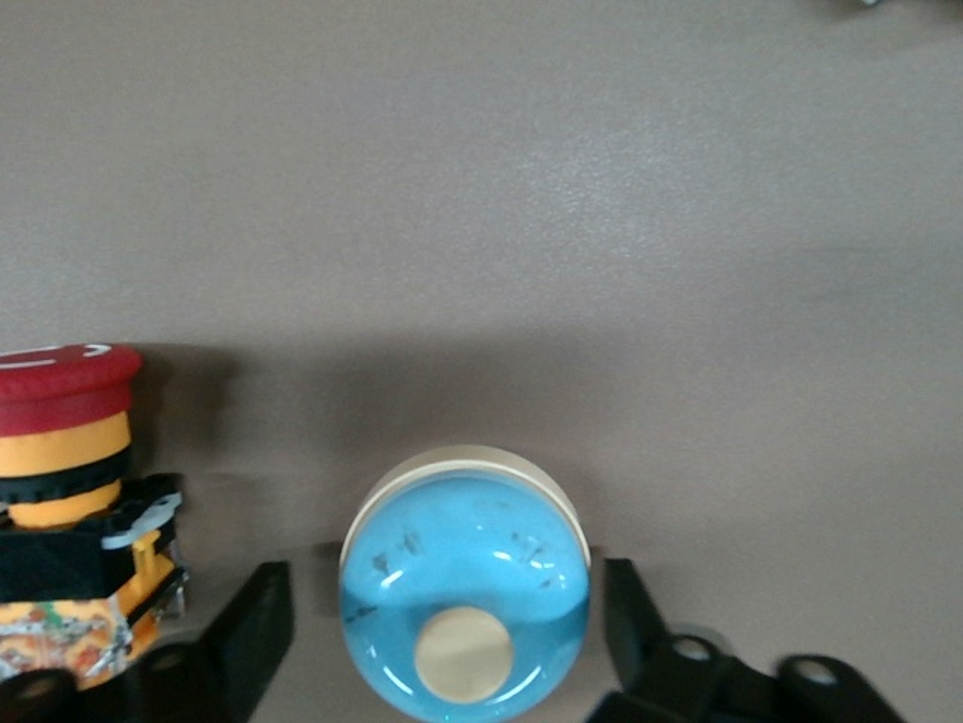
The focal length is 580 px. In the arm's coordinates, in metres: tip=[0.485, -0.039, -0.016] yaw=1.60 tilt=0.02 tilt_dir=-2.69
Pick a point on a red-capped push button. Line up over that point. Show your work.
Red-capped push button: at (54, 387)
Where the gripper would land: (446, 576)
Error right in the picture ≈ -0.077 m
Error up in the picture ≈ 0.060 m
Picture right, in the arm's axes = (cos(yaw), sin(yaw)) = (cos(1.60), sin(1.60)) = (-0.029, 1.000)
Picture up, in the arm's axes = (-sin(yaw), cos(yaw)) = (-1.000, -0.029)
Move = error right × picture right + error up × picture up = -0.077 × (-0.029, 1.000) + 0.060 × (-1.000, -0.029) = (-0.058, -0.079) m
New position = tip + move = (0.485, -0.039) + (-0.058, -0.079) = (0.427, -0.118) m
Length of the move = √((-0.058)² + (-0.079)²) = 0.098 m
Already lined up (within 0.02 m)? 0.098 ≥ 0.02, so no
